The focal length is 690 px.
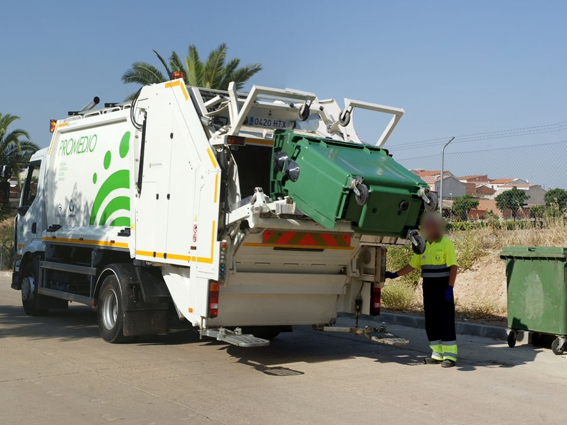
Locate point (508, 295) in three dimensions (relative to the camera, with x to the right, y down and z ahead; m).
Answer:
(2.85, 1.06, 8.72)

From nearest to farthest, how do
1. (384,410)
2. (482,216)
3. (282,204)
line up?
(384,410) → (282,204) → (482,216)

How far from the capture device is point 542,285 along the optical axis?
8381 millimetres

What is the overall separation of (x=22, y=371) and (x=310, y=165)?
350cm

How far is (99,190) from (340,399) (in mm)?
5042

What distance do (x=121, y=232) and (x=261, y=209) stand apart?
114 inches

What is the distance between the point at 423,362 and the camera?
306 inches

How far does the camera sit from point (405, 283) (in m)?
12.6

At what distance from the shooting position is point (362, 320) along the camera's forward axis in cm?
1126

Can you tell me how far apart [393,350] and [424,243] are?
2.46 meters

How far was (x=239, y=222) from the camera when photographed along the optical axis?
673 centimetres

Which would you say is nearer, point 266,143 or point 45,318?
point 266,143

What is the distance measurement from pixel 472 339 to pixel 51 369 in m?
5.58

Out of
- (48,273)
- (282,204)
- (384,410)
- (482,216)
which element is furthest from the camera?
(482,216)

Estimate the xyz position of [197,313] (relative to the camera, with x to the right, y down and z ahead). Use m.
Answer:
(-0.89, 1.05, 7.13)

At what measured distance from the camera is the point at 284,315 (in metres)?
7.64

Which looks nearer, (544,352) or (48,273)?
(544,352)

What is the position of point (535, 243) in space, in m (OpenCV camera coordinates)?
(4.69, 0.58, 12.79)

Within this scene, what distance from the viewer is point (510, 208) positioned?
44.3 ft

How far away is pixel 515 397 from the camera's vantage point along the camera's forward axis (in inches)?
242

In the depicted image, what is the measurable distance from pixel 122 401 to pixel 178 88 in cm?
355

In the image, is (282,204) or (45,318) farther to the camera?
(45,318)

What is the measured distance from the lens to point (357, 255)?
7.86 metres
